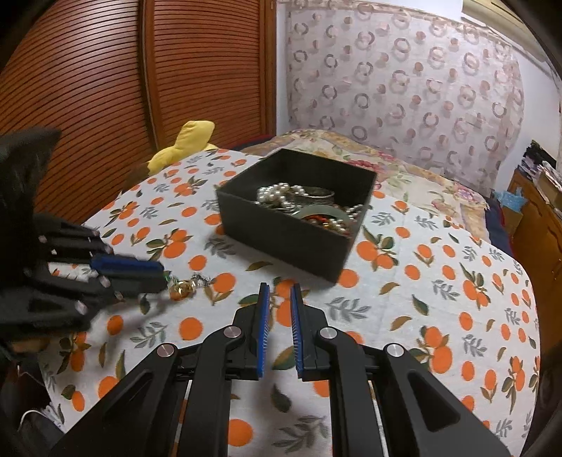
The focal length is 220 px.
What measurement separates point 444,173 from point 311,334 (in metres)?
2.146

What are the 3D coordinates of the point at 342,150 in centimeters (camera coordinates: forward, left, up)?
(116.9, -37.1, 51.1)

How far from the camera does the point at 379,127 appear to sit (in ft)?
5.361

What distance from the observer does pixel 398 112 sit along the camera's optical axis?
1445 millimetres

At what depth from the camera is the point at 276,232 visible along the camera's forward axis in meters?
0.180

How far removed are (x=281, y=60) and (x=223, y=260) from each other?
2.271m

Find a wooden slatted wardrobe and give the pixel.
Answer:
(105, 88)

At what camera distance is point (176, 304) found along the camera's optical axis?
16.7 centimetres

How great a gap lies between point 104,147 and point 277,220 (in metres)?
0.798

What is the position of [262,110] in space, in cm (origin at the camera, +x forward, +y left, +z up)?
(115.6, 10.6, 76.9)

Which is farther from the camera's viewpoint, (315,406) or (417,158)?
(417,158)

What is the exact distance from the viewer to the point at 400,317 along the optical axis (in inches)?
6.09

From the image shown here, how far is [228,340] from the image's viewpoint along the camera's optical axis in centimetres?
7.3

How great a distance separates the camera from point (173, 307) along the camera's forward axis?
0.165m

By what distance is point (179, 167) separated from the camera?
1.215 ft

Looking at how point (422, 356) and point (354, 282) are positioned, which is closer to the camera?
point (422, 356)

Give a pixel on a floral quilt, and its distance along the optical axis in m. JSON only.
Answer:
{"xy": [404, 176], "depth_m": 0.976}

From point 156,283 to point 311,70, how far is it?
222.7 cm

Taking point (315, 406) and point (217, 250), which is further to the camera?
point (217, 250)
